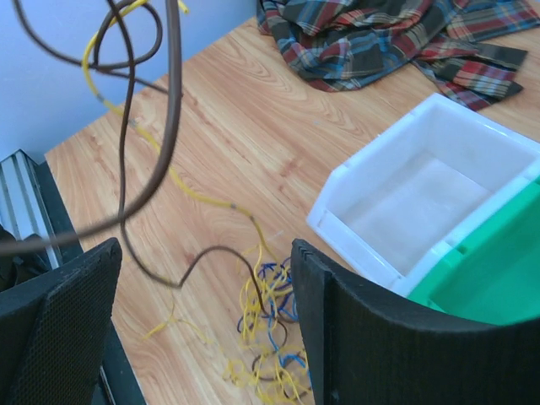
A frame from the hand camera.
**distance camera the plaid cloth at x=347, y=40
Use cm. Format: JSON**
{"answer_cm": 50.8}

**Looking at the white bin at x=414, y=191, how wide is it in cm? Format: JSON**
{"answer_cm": 12.1}

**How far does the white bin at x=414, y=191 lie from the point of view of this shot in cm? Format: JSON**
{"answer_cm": 39.9}

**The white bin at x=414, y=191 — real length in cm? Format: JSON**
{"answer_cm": 18.4}

